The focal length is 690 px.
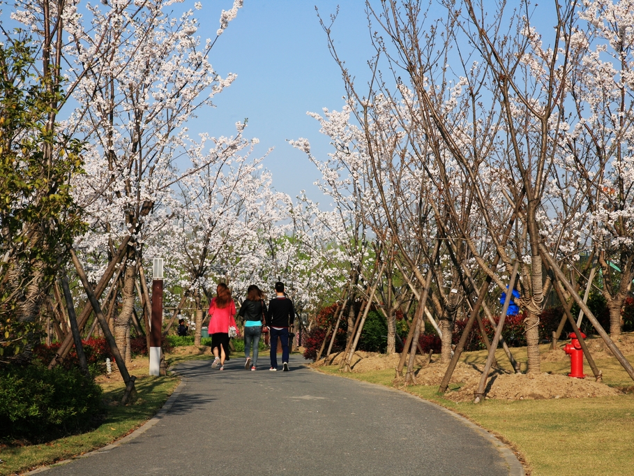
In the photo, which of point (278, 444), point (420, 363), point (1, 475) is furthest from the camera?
point (420, 363)

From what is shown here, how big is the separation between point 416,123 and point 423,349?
8496 mm

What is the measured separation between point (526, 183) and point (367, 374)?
724cm

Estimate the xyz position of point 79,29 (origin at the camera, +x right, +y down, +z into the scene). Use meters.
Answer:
(-4.55, -4.00, 13.26)

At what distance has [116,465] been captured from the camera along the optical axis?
6.67 metres

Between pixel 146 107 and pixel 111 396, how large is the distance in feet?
18.4

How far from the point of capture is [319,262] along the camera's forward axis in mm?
23312

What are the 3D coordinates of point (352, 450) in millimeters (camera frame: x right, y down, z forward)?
(384, 2291, 7449)

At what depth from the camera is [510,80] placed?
11.5m

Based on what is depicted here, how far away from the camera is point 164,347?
26.4 metres

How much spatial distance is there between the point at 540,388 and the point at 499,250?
2350mm

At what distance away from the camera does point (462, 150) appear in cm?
1521

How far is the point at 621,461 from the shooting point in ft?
22.1

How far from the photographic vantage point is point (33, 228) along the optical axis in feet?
25.8

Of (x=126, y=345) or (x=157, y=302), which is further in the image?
(x=126, y=345)

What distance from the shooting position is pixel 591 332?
20.6 meters

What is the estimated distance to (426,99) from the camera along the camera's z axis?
12194 mm

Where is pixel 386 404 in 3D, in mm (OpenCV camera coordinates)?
(1133, 2702, 11218)

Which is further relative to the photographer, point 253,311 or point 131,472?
point 253,311

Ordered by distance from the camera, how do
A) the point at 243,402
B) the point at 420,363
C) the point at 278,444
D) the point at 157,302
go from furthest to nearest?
the point at 420,363
the point at 157,302
the point at 243,402
the point at 278,444

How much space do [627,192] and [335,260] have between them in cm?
953

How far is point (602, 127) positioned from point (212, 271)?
14815 millimetres
